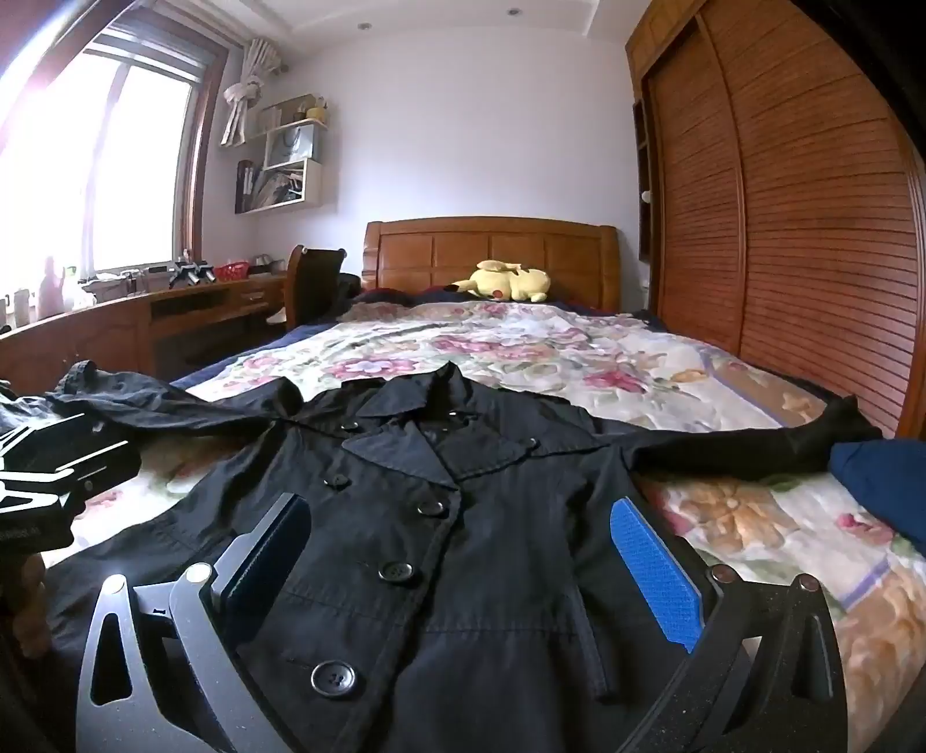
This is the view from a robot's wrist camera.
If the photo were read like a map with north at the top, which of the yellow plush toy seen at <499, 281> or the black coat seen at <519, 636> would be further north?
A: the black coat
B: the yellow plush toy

B

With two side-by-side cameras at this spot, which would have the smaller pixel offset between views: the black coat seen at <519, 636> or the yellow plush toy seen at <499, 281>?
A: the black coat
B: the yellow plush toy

B

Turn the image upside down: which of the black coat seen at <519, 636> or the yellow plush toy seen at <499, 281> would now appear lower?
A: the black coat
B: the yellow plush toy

B

